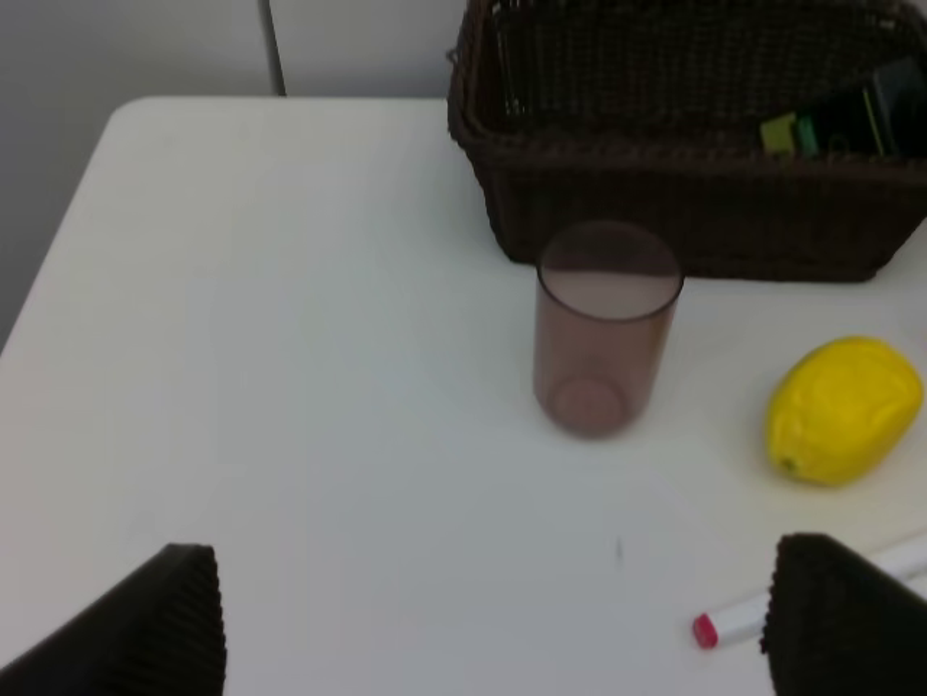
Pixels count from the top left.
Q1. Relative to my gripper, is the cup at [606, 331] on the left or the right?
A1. right

